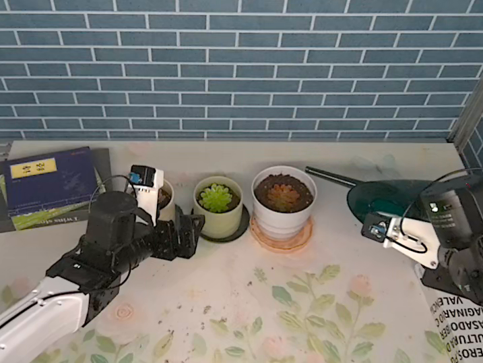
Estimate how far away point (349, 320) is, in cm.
94.1
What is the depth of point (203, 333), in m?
0.923
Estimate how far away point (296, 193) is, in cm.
100.3
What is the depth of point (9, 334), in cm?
50.5
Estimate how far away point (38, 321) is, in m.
0.535
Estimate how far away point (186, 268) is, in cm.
100.8
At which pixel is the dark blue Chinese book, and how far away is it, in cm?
(37, 183), 105.0 cm
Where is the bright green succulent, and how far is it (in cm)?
(216, 197), 100.7 cm
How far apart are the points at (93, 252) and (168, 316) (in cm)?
33.4
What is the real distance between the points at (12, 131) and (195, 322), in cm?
68.4
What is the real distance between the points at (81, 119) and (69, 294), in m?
0.715
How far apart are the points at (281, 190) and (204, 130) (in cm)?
34.0
